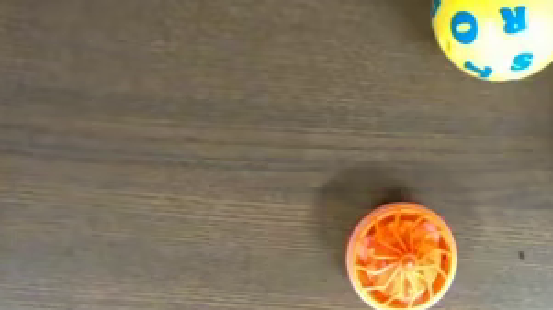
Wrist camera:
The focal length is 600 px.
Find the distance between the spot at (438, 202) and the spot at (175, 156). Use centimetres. 13.2 cm
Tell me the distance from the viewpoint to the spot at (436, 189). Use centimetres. 29.8 cm
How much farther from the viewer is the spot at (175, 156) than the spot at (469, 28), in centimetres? 5.7 cm
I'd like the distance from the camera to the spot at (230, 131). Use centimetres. 30.3 cm
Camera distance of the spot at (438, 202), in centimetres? 29.7 cm
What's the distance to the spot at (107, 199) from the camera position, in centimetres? 30.4 cm
